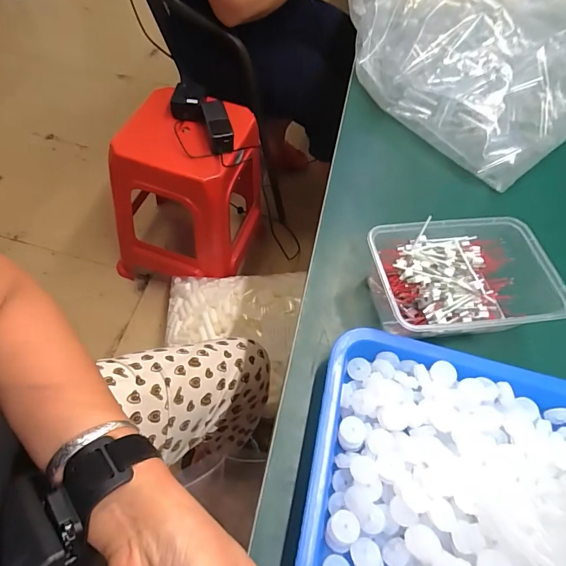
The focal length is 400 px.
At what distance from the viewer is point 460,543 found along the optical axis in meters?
0.306

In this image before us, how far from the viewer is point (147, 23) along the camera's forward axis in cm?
109.0

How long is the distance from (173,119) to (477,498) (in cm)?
96.0

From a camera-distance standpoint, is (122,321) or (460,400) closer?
(460,400)

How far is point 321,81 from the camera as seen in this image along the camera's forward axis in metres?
1.235

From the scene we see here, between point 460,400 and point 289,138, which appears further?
point 289,138

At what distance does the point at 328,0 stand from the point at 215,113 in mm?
574

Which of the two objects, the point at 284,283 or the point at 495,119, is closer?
the point at 495,119

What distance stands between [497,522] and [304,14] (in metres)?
1.172

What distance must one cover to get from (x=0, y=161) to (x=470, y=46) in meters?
1.823

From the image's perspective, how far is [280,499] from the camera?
0.330 m

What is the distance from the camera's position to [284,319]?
3.086 ft

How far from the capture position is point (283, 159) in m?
1.575

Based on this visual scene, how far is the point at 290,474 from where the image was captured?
1.112 ft

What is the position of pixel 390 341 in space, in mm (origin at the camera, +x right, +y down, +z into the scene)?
(95, 54, 386)

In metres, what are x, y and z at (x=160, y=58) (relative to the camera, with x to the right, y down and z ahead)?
(-0.636, -1.130, 1.956)

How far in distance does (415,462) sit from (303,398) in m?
0.101

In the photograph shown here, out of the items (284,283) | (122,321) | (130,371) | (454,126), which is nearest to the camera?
(130,371)

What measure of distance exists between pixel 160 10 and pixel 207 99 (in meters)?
0.313

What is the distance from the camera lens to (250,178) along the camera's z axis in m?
1.290

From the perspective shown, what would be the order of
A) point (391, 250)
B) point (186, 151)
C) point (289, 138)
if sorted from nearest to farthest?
point (391, 250) → point (186, 151) → point (289, 138)

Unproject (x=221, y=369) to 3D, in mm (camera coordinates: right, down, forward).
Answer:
(-100, 133, 598)

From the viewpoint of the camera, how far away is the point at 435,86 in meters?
0.618
